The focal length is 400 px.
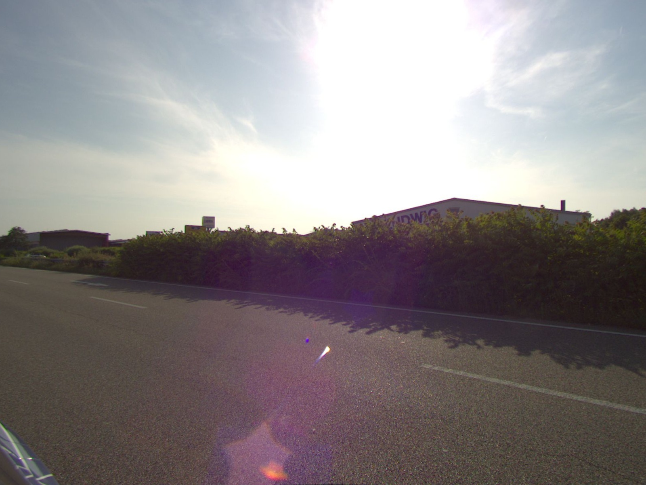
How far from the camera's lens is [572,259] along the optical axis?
8005 mm

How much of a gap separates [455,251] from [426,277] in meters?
1.02

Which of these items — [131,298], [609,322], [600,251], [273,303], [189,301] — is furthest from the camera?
[131,298]

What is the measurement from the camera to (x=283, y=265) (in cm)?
1403

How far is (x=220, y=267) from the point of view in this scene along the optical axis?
15.9 metres

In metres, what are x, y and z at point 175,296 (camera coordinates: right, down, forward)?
(-4.71, 1.67, 13.00)

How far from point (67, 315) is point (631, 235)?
12321 mm

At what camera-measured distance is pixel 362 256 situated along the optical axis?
11886 mm

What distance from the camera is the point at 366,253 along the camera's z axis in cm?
1182

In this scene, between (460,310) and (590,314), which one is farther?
(460,310)

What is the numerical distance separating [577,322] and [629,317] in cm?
84

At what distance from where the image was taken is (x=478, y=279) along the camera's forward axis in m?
9.14

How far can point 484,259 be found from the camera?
9.15 metres

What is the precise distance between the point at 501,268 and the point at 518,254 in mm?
486

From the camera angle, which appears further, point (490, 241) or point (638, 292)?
point (490, 241)

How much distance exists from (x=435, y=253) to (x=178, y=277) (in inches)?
461

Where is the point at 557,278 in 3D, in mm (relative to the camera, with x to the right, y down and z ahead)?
(4897, 720, 8304)

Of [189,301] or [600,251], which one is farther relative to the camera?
[189,301]

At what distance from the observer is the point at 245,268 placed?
15078mm

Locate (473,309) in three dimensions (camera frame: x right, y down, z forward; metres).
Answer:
(3.29, 1.42, 8.73)

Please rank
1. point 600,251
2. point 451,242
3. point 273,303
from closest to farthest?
1. point 600,251
2. point 451,242
3. point 273,303

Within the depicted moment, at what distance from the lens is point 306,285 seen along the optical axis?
450 inches

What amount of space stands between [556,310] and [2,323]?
11.3m
